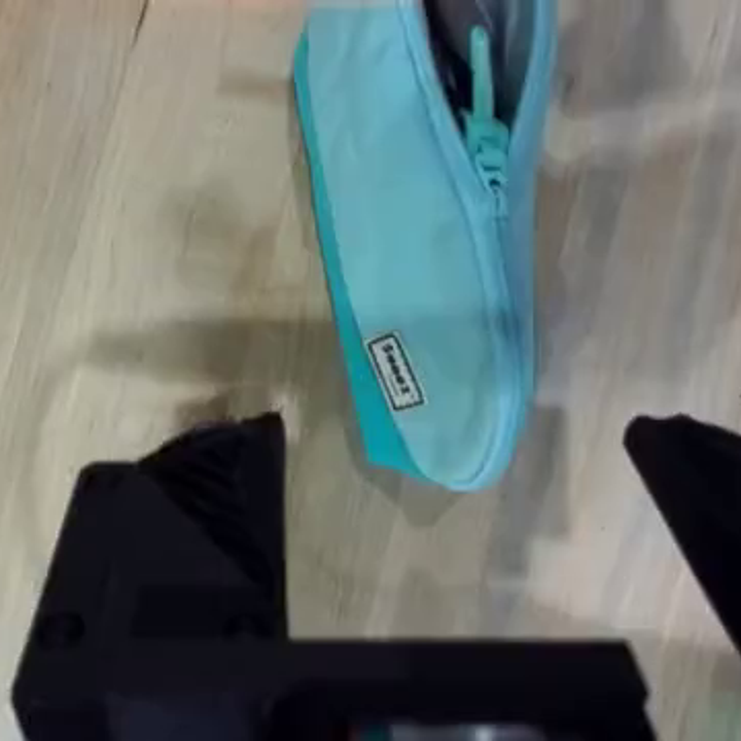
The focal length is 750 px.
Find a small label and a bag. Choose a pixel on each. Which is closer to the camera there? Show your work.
Small label: at (387, 353), depth ≈ 31.6 cm
Bag: at (420, 73), depth ≈ 27.4 cm
Compare the depths: 27.4 < 31.6
Answer: bag
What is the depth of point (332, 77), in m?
0.32
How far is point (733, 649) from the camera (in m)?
0.36
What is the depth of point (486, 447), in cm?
28.9
